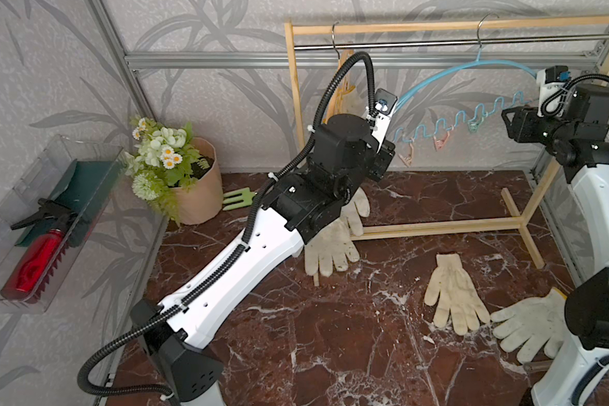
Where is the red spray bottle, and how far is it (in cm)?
(38, 260), 60.8 cm
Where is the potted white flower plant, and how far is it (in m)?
(178, 170), 0.890 m
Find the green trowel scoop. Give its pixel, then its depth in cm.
(79, 192), 75.1 cm
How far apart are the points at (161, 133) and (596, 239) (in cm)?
85.4
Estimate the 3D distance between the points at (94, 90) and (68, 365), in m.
0.61
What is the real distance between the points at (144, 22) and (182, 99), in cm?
21.5
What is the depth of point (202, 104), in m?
1.08
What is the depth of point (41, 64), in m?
0.72
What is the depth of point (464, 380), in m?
0.83
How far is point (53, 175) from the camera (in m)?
0.75
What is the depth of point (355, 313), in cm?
92.5
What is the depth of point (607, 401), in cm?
80.3
